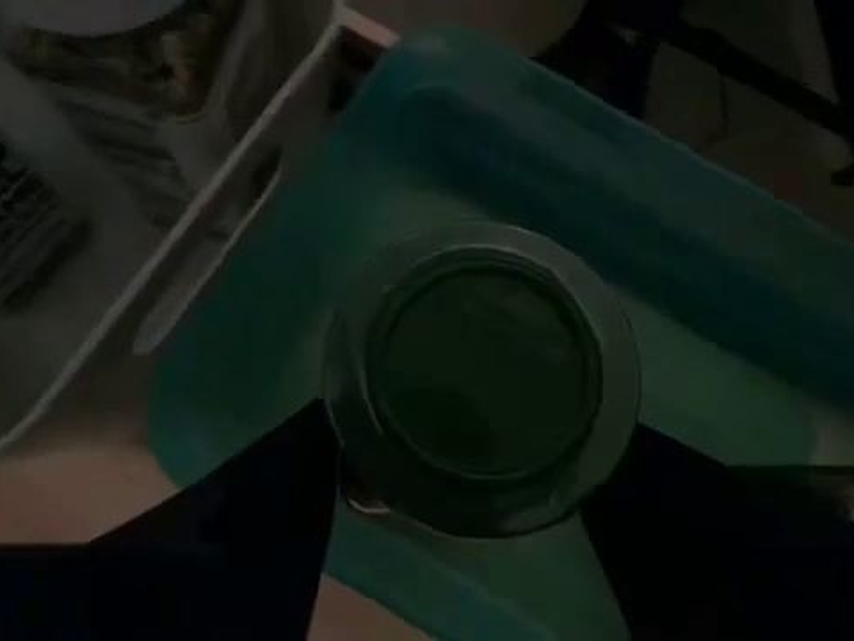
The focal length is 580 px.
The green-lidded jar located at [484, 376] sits 8 centimeters from the camera.
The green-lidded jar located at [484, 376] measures 4 centimeters across.
